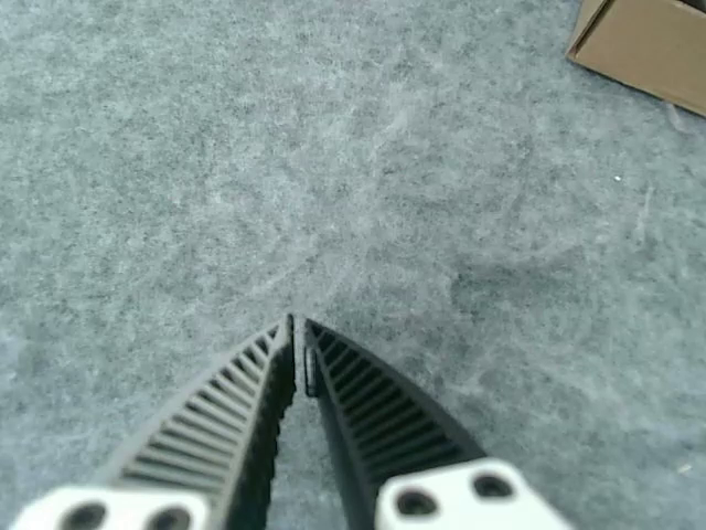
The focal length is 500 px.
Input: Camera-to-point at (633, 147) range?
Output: 8.5 inches
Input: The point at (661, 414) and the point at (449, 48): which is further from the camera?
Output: The point at (449, 48)
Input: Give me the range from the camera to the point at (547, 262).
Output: 7.7 inches
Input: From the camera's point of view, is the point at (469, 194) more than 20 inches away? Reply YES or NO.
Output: NO
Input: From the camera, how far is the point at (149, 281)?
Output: 7.6 inches
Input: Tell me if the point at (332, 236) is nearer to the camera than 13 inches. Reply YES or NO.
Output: YES
